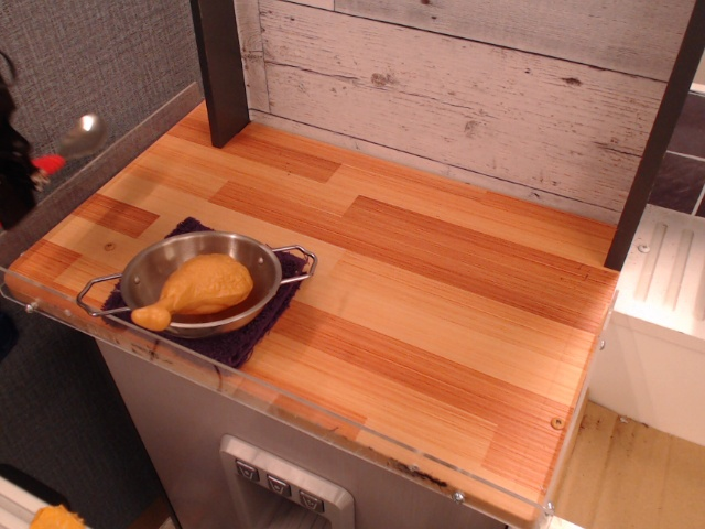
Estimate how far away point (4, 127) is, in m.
0.398
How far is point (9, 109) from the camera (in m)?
0.410
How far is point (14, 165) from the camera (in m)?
0.402
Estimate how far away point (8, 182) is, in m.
0.408
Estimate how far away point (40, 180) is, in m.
0.404
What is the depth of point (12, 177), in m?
0.404
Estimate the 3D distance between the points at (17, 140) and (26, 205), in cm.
6.3
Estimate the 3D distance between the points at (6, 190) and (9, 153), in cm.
3.4
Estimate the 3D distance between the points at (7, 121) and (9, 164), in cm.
2.6
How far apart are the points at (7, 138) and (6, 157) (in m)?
0.016
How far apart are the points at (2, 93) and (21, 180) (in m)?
0.055
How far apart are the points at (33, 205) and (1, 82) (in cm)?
8.2
